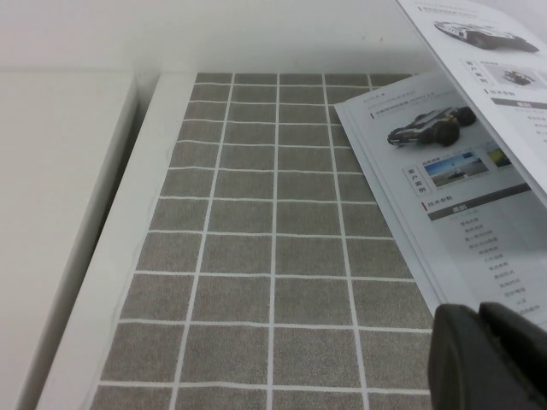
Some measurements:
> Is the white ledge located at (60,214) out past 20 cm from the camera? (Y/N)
Y
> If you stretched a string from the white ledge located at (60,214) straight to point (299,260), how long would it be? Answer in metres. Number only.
0.199
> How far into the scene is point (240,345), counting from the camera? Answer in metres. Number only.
0.309
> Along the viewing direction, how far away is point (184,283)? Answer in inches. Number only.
13.8
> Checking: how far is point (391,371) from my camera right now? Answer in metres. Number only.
0.293
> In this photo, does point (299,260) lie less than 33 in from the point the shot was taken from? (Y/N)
Y
